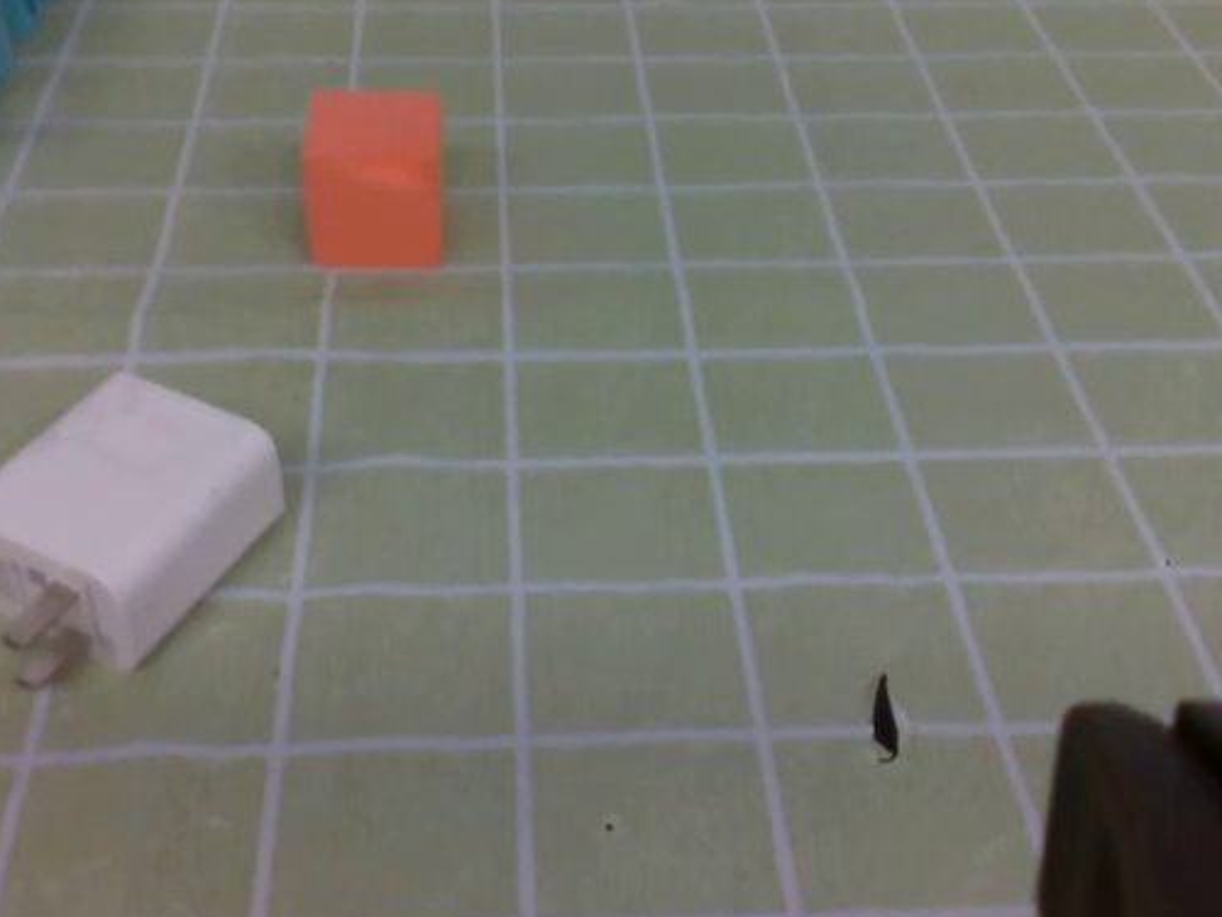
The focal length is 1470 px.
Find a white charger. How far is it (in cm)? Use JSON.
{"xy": [118, 517], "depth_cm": 31.0}
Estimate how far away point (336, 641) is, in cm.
32.5
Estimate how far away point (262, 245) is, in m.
0.437
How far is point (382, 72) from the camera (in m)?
0.516
